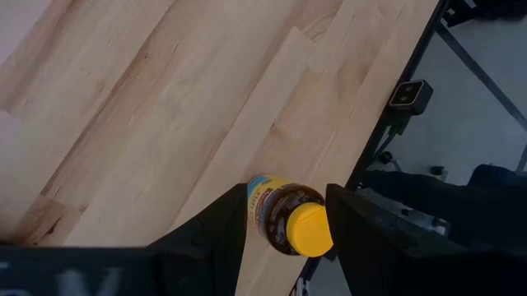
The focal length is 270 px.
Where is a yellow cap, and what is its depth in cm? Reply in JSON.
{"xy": [308, 225], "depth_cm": 23.8}
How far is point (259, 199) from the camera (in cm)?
29.3
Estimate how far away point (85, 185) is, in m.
0.295
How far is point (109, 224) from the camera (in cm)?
30.5
